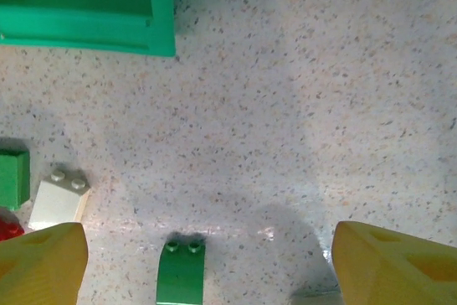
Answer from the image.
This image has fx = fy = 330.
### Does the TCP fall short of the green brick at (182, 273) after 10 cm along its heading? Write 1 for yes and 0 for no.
0

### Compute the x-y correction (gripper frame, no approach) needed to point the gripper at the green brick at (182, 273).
Left by 0.017 m / down by 0.122 m.

